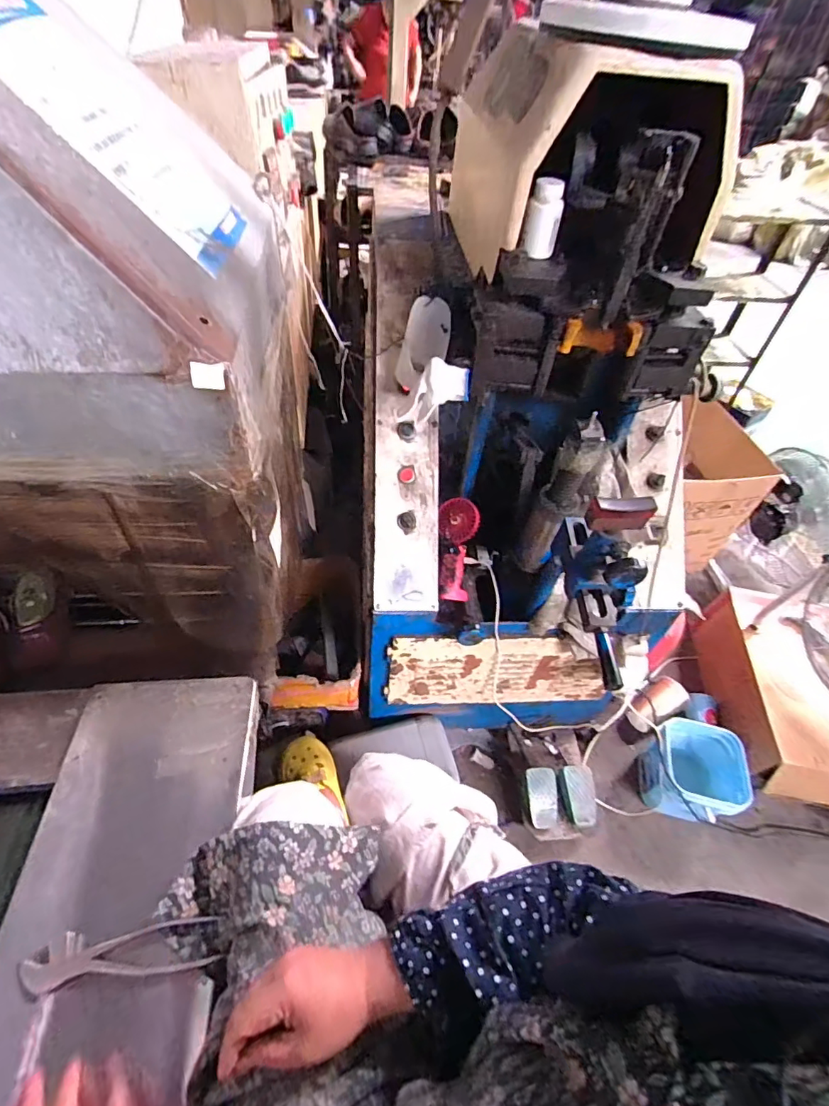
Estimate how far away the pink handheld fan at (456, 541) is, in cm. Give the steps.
Edge pixels: (459, 497), (459, 603)
True span: about 21.3 cm
Span in the image = 603 - 497 = 106 px
Focal length: about 500 px
Distance from the camera = focal length * true span / span in the image = 500 * 21.3 / 106 = 100.5 cm
